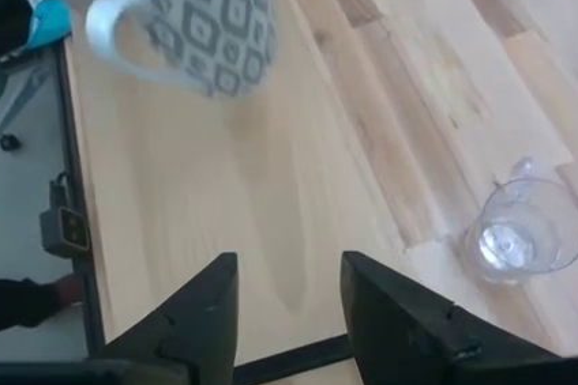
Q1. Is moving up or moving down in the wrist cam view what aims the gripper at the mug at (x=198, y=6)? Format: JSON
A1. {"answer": "up"}

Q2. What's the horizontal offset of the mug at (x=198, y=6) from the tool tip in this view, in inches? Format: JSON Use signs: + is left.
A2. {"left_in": 1.3}

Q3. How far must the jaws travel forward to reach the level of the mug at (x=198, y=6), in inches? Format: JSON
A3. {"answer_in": 5.1}

